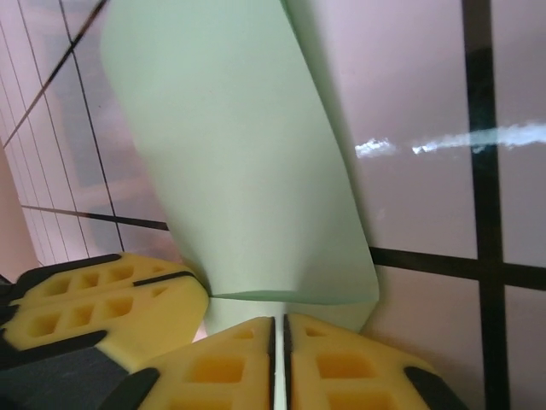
Operator: Given the gripper's current pointing direction, how far ahead of the fingertips is the paper at [209, 76]? In cm, please. Leave out the unit.
Robot: 4.0
Operator: how to center the jaws on the paper at [209, 76]? left or right, up or down, how much
In cm, please. Leave out the unit. Count right and down as positive.
Robot: [-2.1, -6.3]
